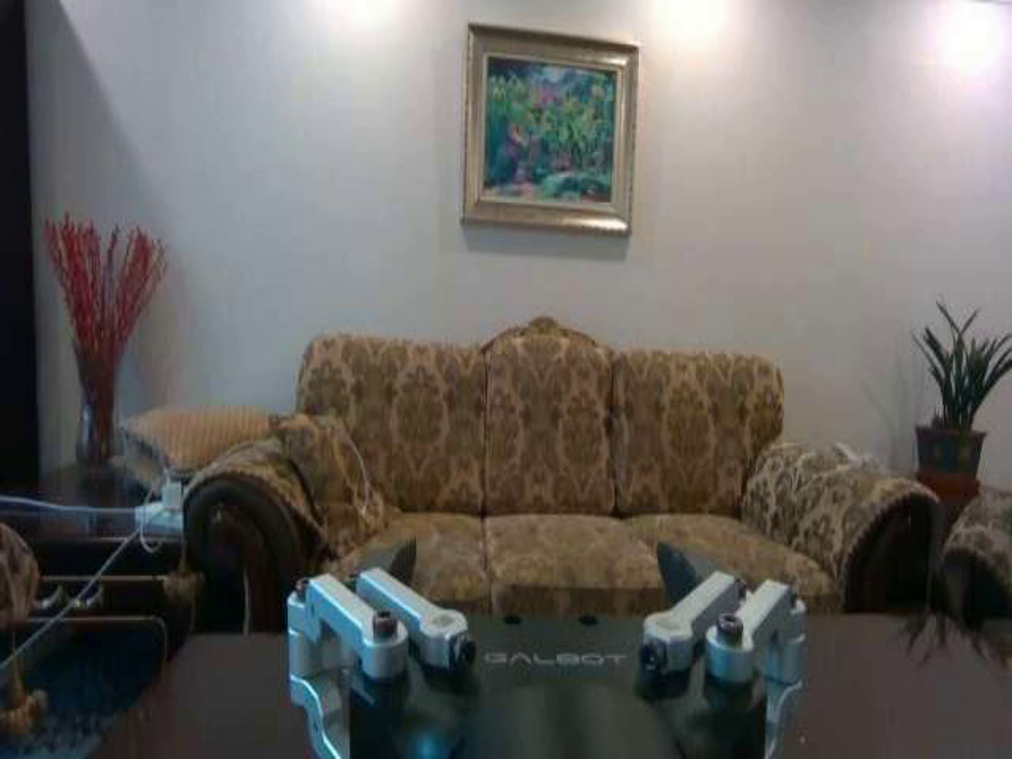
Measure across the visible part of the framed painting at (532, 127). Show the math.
Physical size: about 75.6 cm
Edges: (465, 124), (634, 132)
Size in the image = sqrt((634 - 465)^2 + (132 - 124)^2) = 169 px
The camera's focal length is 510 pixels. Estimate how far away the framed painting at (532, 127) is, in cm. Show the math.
Distance = focal length * physical size / size in the image = 510 * 75.6 / 169 = 228.1 cm
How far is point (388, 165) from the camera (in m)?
2.22
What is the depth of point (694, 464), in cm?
203.7
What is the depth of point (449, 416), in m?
1.98
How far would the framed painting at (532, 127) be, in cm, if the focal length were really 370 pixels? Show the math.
Distance = focal length * physical size / size in the image = 370 * 75.6 / 169 = 165.5 cm
